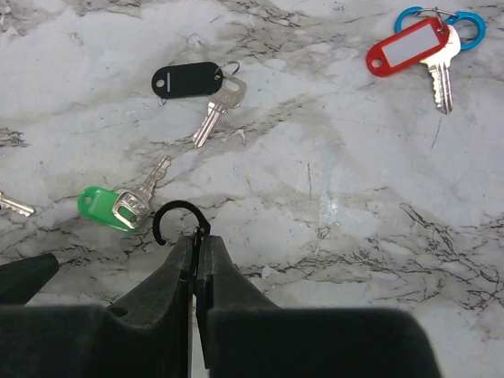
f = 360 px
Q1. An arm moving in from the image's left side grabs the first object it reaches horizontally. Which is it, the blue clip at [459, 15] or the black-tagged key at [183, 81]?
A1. the black-tagged key

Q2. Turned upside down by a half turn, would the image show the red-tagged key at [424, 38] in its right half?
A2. no

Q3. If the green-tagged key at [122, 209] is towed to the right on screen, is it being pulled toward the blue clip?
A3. yes

